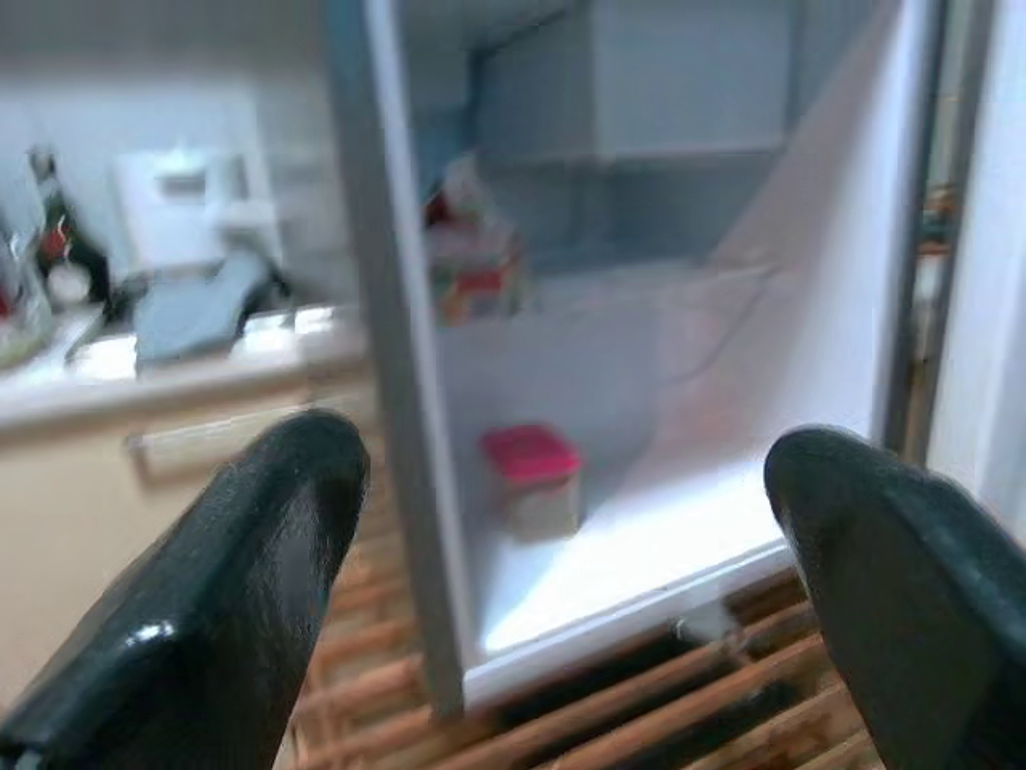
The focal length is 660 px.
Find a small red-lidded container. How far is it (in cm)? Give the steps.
Pixel: (536, 466)
Endpoints: (521, 425), (560, 535)
Apparent size = √((560 - 521)² + (535 - 425)²) = 117 px
True size ≈ 9.4 cm
Distance = focal length · true size / apparent size = 660 · 9.4 / 117 = 53.0 cm
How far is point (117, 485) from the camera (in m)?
0.704
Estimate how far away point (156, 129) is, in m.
0.850
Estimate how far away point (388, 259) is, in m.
0.299
